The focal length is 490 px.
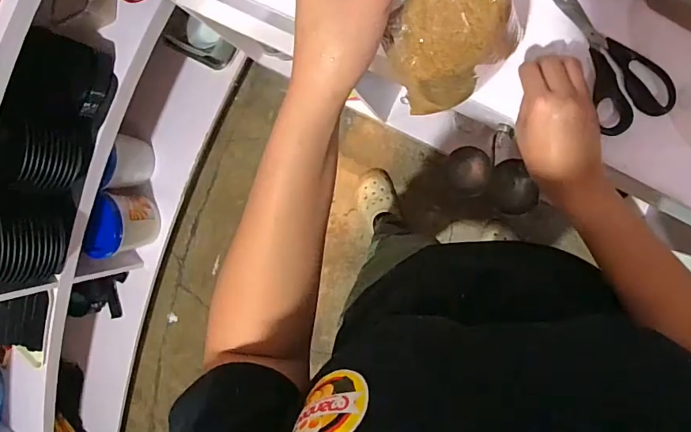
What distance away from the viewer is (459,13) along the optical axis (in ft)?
0.89

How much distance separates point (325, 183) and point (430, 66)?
103 millimetres

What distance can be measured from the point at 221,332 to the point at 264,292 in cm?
5.4

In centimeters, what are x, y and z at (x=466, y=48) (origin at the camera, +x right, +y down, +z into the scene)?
(7.4, -10.6, 28.8)

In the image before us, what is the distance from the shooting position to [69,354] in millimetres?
1401

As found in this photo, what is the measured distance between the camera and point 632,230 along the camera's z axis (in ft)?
1.05

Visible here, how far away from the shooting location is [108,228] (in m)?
1.12

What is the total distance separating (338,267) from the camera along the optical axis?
134.0 cm

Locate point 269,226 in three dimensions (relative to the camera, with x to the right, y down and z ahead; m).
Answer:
(-0.049, 0.007, 0.312)

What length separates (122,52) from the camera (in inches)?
36.86

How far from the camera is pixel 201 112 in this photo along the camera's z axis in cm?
125.0

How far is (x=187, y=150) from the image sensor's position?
1292 mm

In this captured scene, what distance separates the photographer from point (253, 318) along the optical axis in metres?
0.33

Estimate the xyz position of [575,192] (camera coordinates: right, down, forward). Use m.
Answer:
(0.179, -0.016, 0.351)
